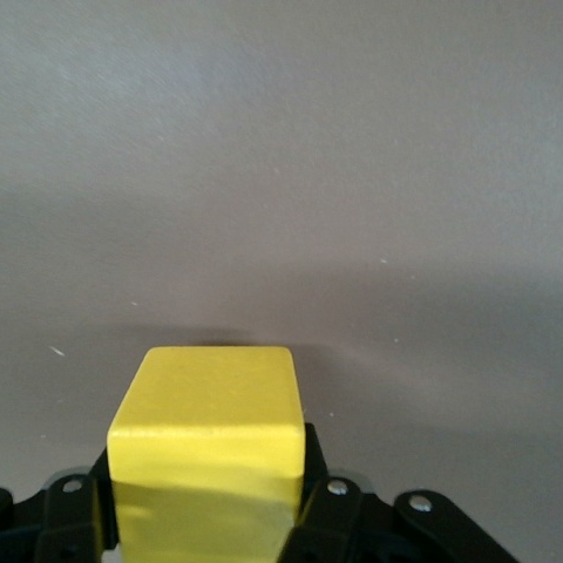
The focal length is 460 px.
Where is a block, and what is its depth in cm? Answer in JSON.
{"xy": [207, 434], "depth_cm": 11.0}
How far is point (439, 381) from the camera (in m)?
0.180
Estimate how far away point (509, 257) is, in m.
0.168
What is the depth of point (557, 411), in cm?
17.8
